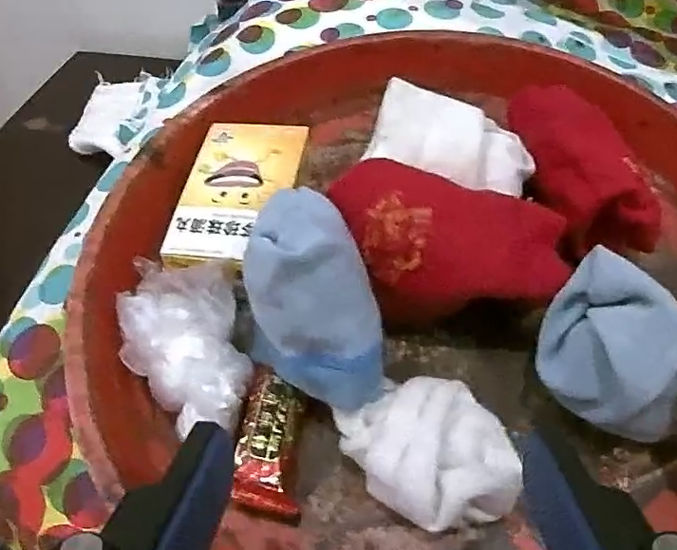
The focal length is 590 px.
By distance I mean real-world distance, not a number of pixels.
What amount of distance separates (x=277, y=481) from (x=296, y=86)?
0.699 ft

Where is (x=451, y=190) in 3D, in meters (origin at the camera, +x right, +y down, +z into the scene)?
(0.043, -0.032, 0.218)

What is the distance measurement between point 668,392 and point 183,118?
24.9cm

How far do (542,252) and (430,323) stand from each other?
0.061 meters

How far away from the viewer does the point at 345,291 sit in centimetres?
19.2

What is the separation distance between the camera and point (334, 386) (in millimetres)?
197

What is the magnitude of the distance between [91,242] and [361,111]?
0.567 feet

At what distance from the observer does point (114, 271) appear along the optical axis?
0.796 feet

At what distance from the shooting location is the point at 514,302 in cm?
25.1

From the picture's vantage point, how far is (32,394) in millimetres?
238

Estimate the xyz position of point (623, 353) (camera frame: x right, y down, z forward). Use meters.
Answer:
(0.092, 0.026, 0.172)

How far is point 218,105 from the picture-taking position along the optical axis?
0.948 feet

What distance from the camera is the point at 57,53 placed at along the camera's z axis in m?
0.717

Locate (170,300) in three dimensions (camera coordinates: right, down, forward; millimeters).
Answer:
(-63, 10, 213)

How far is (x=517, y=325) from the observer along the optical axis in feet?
0.803

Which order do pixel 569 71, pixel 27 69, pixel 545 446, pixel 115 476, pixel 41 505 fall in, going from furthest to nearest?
pixel 27 69, pixel 569 71, pixel 41 505, pixel 115 476, pixel 545 446

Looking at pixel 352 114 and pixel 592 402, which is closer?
pixel 592 402

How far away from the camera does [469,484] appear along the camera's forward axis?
17.6 centimetres

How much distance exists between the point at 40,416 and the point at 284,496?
0.120m

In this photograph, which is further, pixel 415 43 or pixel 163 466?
pixel 415 43

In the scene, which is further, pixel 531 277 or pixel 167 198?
pixel 167 198

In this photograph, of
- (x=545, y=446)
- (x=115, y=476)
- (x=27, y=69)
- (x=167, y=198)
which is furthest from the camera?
(x=27, y=69)

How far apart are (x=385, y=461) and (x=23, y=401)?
169mm
